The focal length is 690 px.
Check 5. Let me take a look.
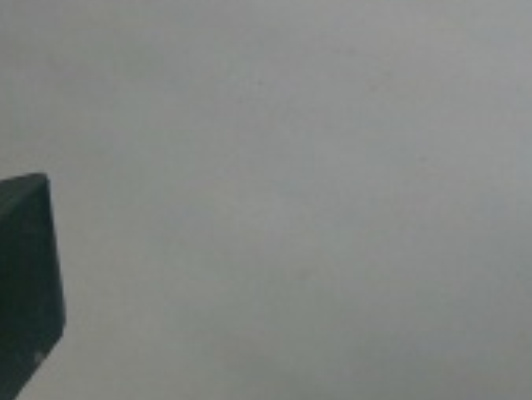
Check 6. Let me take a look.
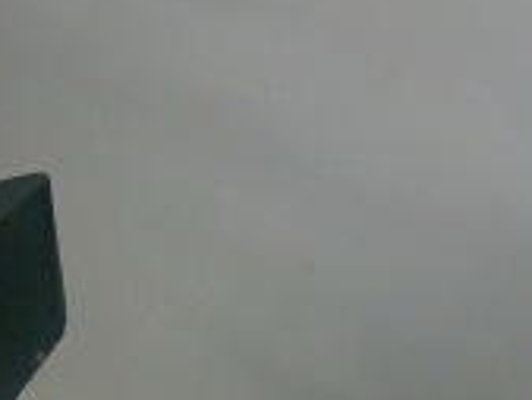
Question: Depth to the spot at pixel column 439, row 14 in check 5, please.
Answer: 222 millimeters

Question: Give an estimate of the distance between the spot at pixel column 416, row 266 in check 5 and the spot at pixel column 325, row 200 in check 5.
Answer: 32 millimeters

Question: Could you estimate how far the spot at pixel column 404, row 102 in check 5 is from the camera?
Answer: 206 millimeters

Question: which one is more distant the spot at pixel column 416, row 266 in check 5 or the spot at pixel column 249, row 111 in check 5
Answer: the spot at pixel column 249, row 111 in check 5

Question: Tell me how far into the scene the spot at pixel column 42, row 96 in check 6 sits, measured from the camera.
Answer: 243 millimeters

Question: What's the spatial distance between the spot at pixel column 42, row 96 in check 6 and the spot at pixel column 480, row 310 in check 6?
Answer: 163 millimeters

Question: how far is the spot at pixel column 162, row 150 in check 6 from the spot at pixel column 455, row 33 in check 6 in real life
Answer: 104 millimeters

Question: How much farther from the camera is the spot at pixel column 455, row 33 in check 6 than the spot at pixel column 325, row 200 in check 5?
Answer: 29 millimeters

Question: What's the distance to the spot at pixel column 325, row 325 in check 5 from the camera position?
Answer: 174 millimeters

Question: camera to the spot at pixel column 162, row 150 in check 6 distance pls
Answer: 220 millimeters

